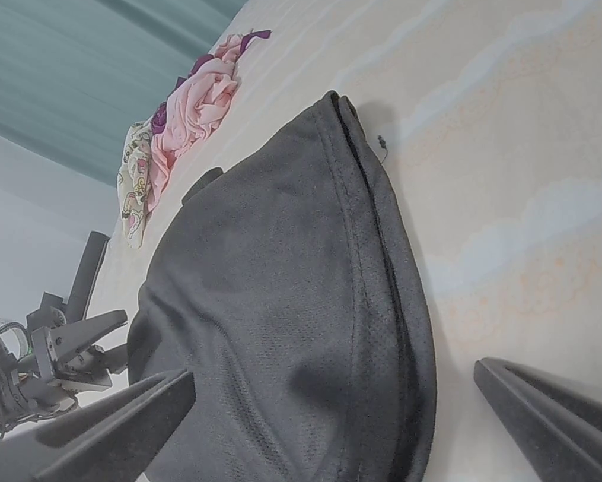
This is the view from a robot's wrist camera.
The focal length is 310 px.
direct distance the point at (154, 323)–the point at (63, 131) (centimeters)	265.8
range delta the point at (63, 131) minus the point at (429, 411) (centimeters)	193.0
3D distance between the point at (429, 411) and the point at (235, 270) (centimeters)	12.9
